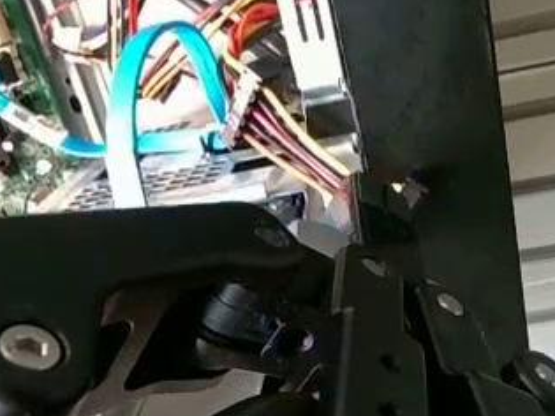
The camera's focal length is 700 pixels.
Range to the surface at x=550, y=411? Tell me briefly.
4.4in, roughly.
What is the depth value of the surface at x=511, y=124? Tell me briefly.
Roughly 13.6in from the viewpoint.
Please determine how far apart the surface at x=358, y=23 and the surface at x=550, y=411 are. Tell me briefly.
Roughly 3.8in in a straight line.
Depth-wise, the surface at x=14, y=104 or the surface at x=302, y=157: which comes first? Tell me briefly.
The surface at x=302, y=157.
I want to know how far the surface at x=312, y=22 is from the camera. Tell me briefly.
6.8in.
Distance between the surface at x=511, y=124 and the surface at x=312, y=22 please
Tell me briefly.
Estimated: 8.1in.
